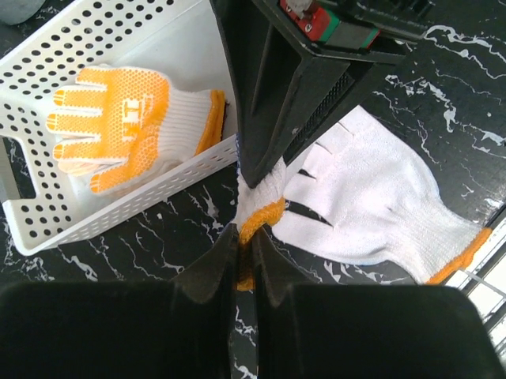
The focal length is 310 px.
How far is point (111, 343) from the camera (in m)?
0.030
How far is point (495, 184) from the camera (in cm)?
26.4
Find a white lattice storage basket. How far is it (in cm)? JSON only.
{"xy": [169, 37], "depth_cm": 36.2}
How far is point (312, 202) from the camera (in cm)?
30.3
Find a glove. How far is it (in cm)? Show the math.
Location: (132, 124)
Edge pixels: (131, 185), (138, 68)
Size in the image = sqrt((138 - 131)**2 + (185 - 68)**2) = 117 px
Actual size ~ 12.4 cm
Distance = focal length * actual size / size in the image = 310 * 12.4 / 117 = 32.9 cm
